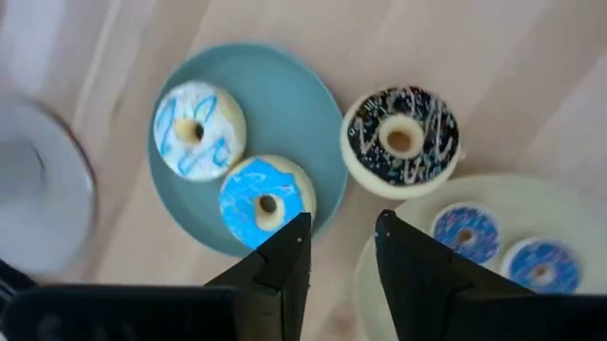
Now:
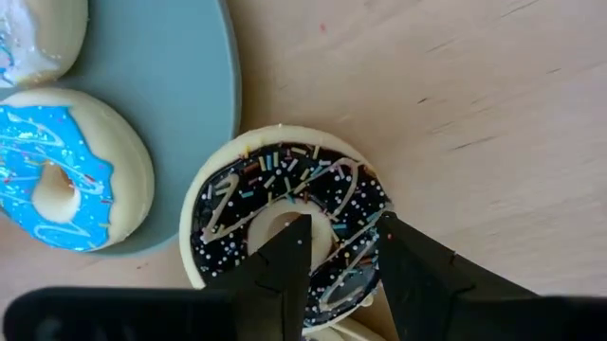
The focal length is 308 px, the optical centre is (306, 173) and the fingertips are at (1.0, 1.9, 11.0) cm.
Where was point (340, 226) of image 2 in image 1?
[419, 116]
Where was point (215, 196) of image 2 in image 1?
[356, 132]
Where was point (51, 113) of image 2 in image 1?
[253, 165]
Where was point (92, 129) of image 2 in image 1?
[276, 162]
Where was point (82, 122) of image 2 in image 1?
[270, 161]
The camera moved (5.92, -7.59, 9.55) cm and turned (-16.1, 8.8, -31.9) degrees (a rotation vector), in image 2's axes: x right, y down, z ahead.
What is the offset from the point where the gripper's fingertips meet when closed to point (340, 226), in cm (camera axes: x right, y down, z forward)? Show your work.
In image 1: (419, 116)
Lens distortion: small
With the camera's turn undone = (419, 116) rotated by (16.1, -8.8, 31.9) degrees = (412, 89)
Disparity in y = 89 - 226 = -137 px
Pixels from centre = 89 - 173 = -84 px
Depth = (focal length * move down - pixels from centre * move ahead) / disparity = (308 * (-7.59) - (-84) * 9.55) / (-137) = (-2337.72 - (-802.2)) / (-137) = -1535.52 / (-137) = 11.2 cm
Right of the camera = (x - centre x) * depth / focal length = (340 - 306) * 11.2 / 308 = 1.2 cm
Down from the camera = (y - centre y) * depth / focal length = (226 - 173) * 11.2 / 308 = 1.9 cm
Offset = (right, down, depth) - fingertips = (1.2, 1.9, 11.2) - (1.0, 1.9, 11.0) = (0.2, 0.0, 0.2) cm
Between the fingers? yes
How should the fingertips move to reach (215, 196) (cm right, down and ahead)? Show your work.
In image 1: (356, 132)
Lens distortion: small
With the camera's turn undone = (356, 132) rotated by (16.1, -8.8, 31.9) degrees = (351, 67)
Disparity in x = 351 - 215 = 136 px
Pixels from centre = 351 - 306 = 45 px
Depth = (focal length * move right - pixels from centre * move ahead) / disparity = (308 * 5.92 - 45 * 9.55) / 136 = (1823.36 - 429.75) / 136 = 1393.61 / 136 = 10.2 cm
Right of the camera = (x - centre x) * depth / focal length = (215 - 306) * 10.2 / 308 = -3.0 cm
Down from the camera = (y - centre y) * depth / focal length = (196 - 173) * 10.2 / 308 = 0.8 cm
Offset = (right, down, depth) - fingertips = (-3.0, 0.8, 10.2) - (1.0, 1.9, 11.0) = (-4.0, -1.1, -0.8) cm
Between the fingers? maybe
